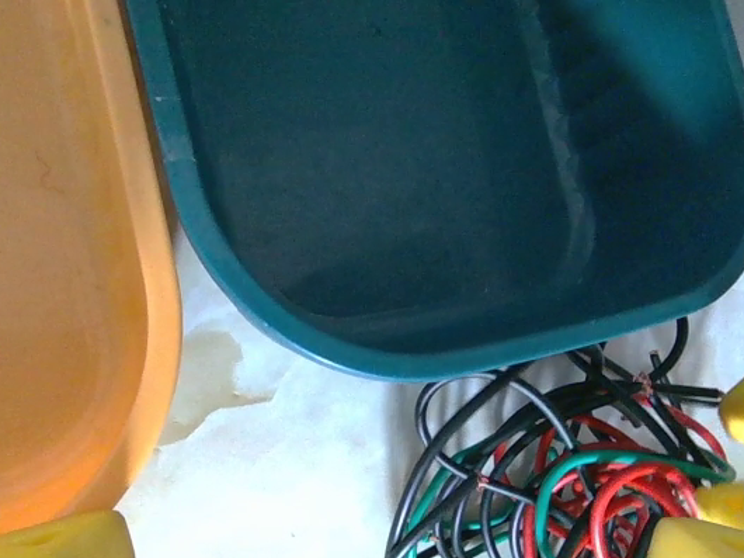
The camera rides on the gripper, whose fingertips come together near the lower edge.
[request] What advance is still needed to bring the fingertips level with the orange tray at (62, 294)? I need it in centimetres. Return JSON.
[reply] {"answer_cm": 7.0}
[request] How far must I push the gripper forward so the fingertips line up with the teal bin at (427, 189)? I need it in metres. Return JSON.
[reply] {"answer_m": 0.127}
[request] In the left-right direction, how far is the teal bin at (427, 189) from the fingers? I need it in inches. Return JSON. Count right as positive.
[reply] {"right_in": 0.5}
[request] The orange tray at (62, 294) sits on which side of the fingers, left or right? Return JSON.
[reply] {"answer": "left"}
